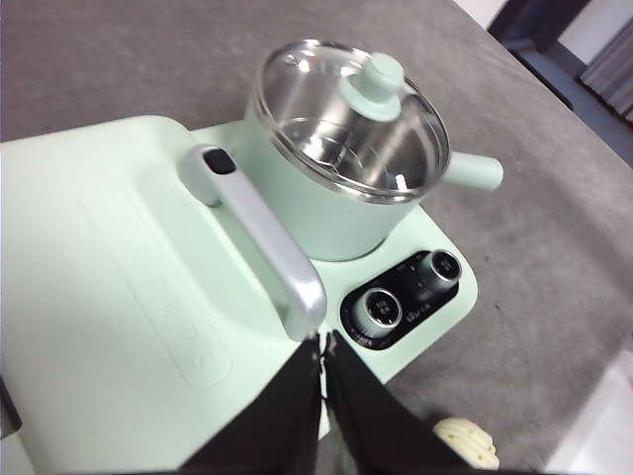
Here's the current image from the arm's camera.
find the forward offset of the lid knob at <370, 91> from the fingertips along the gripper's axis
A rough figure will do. 22 centimeters
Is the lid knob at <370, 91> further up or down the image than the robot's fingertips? up
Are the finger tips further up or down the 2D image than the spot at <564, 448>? up
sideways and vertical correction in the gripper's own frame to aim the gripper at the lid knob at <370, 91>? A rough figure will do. 3 centimeters right, 6 centimeters up
